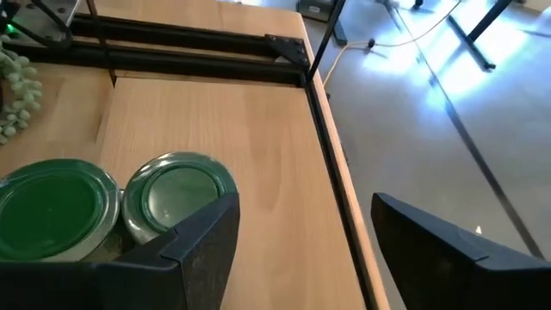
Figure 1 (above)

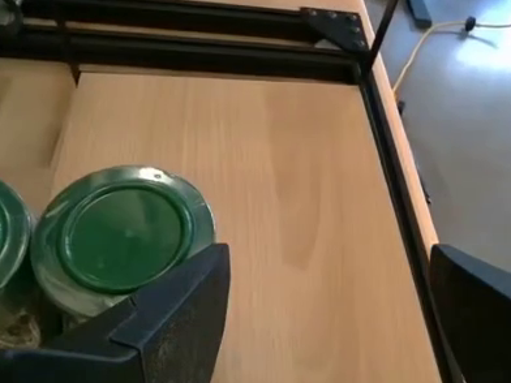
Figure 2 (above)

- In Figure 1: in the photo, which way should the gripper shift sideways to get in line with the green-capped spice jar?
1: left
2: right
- 1
